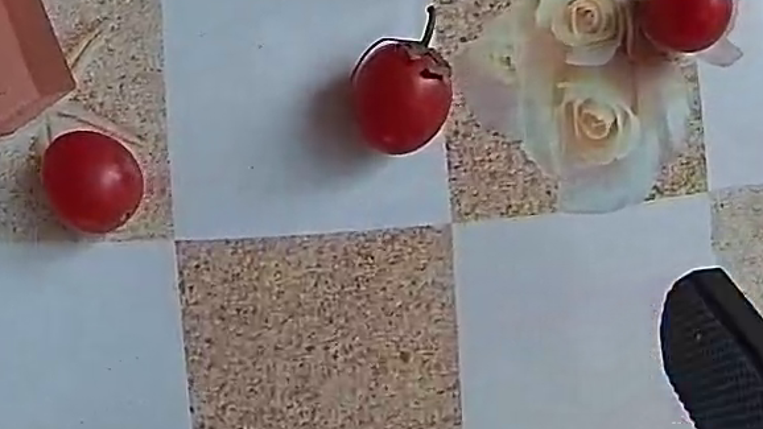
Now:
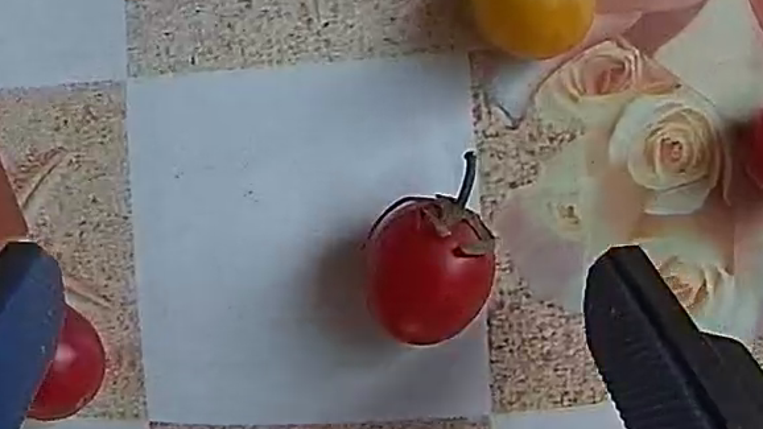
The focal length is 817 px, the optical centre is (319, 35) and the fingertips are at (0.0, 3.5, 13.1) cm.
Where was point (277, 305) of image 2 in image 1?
[282, 133]
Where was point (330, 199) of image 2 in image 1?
[323, 49]
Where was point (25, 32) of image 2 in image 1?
out of view
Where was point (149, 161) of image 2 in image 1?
[179, 24]
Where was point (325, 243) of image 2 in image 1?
[319, 83]
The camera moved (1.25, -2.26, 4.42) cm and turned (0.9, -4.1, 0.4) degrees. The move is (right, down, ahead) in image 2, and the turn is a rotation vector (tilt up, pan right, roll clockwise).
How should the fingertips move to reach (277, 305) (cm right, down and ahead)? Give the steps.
Same point in image 1: (282, 133)
Lens distortion: small
With the camera's turn undone = (282, 133) rotated by (-0.9, 4.1, -0.4) degrees = (341, 146)
Parallax in y = 146 - 305 = -159 px
Pixels from centre = 146 - 35 = 111 px
Depth = (focal length · move down - pixels from centre · move ahead) / parallax = (817 · (-2.26) - 111 · 4.42) / (-159) = (-1846.42 - 490.62) / (-159) = -2337.04 / (-159) = 14.7 cm
Right of the camera ≈ -0.8 cm
Down from the camera ≈ 5.1 cm
From the fingertips = (right, down, depth) - fingertips = (-0.8, 5.1, 14.7) - (0.0, 3.5, 13.1) = (-0.8, 1.6, 1.6) cm
Between the fingers? no
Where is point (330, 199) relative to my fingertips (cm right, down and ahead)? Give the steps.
Same point in image 1: (323, 49)
Lens distortion: small
With the camera's turn undone = (323, 49) rotated by (-0.9, 4.1, -0.4) degrees = (382, 62)
Parallax in y = 62 - 199 = -137 px
Pixels from centre = 62 - 35 = 27 px
Depth = (focal length · move down - pixels from centre · move ahead) / parallax = (817 · (-2.26) - 27 · 4.42) / (-137) = (-1846.42 - 119.34) / (-137) = -1965.76 / (-137) = 14.3 cm
Right of the camera = (x - centre x) · depth / focal length = (330 - 319) · 14.3 / 817 = 0.2 cm
Down from the camera = (y - centre y) · depth / focal length = (199 - 35) · 14.3 / 817 = 2.9 cm
From the fingertips = (right, down, depth) - fingertips = (0.2, 2.9, 14.3) - (0.0, 3.5, 13.1) = (0.2, -0.6, 1.2) cm
Between the fingers? maybe
